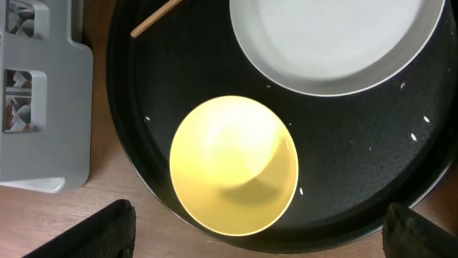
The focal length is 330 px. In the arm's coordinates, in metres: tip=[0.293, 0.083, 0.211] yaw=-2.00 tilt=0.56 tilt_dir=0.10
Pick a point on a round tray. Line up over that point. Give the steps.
Round tray: pixel (370, 168)
Where the gripper would land: (329, 148)
Error right in the picture ≈ 0.035 m
Error up in the picture ≈ -0.016 m
Picture right, in the arm's axes = (cos(yaw), sin(yaw)) = (cos(-2.00), sin(-2.00)) = (-0.416, -0.909)
Picture up, in the arm's axes = (-sin(yaw), cos(yaw)) = (0.909, -0.416)
Move = error right × picture right + error up × picture up = 0.035 × (-0.416, -0.909) + (-0.016) × (0.909, -0.416) = (-0.029, -0.025) m
New position = tip + move = (0.293, 0.083) + (-0.029, -0.025) = (0.264, 0.058) m
Distance to move = √((-0.029)² + (-0.025)²) = 0.038 m
Lined up before moving (within 0.02 m)? 0.038 ≥ 0.02, so no
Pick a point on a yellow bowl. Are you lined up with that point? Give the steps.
Yellow bowl: pixel (234, 156)
Where the gripper would land: (329, 148)
Error right in the picture ≈ -0.091 m
Error up in the picture ≈ -0.010 m
Picture right, in the arm's axes = (cos(yaw), sin(yaw)) = (cos(-2.00), sin(-2.00)) = (-0.416, -0.909)
Picture up, in the arm's axes = (-sin(yaw), cos(yaw)) = (0.909, -0.416)
Move = error right × picture right + error up × picture up = -0.091 × (-0.416, -0.909) + (-0.010) × (0.909, -0.416) = (0.029, 0.087) m
New position = tip + move = (0.293, 0.083) + (0.029, 0.087) = (0.322, 0.170) m
Distance to move = √(0.029² + 0.087²) = 0.092 m
Lined up (within 0.02 m)? 0.092 ≥ 0.02, so no
